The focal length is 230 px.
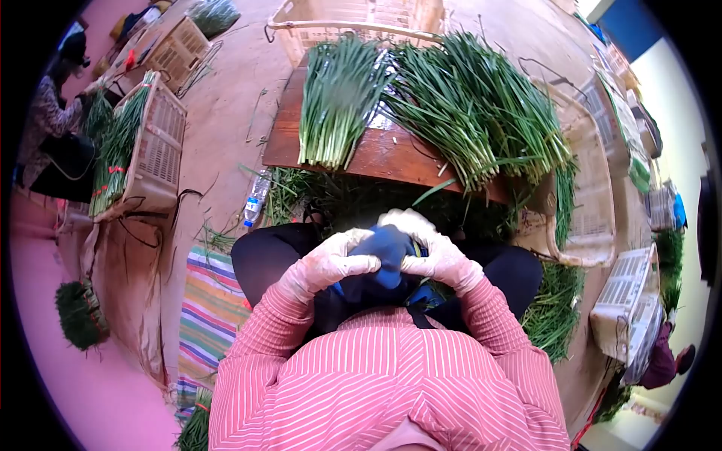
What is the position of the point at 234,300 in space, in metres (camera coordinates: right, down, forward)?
(-0.534, 0.295, 0.810)

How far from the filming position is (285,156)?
50.0 cm

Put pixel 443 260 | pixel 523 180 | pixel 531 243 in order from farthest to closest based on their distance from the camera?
pixel 531 243, pixel 523 180, pixel 443 260

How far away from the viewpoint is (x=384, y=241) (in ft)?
0.970

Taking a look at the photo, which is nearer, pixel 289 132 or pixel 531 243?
pixel 289 132

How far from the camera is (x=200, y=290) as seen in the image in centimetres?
79.8

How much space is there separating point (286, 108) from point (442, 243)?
504 millimetres

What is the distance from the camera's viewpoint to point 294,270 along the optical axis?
0.296 m

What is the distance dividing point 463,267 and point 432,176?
0.244 m

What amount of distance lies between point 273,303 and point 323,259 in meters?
0.096

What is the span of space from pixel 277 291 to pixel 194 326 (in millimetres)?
923

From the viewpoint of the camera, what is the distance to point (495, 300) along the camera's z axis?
0.990 feet

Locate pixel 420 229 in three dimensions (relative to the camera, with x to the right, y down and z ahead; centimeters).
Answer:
(8.9, 0.1, 35.5)

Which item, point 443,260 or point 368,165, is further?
point 368,165

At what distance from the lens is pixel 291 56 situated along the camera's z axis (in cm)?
75.2

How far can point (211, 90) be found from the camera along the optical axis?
0.922 m

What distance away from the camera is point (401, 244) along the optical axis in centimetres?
30.7

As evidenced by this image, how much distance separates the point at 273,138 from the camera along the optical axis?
514 millimetres

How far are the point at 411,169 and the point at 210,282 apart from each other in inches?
34.53

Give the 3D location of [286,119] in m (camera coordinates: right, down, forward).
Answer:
(-0.197, -0.278, 0.517)

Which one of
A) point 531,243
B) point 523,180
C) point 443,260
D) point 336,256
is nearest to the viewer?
point 336,256

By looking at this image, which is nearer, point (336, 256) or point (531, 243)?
point (336, 256)

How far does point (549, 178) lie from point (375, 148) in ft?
1.563
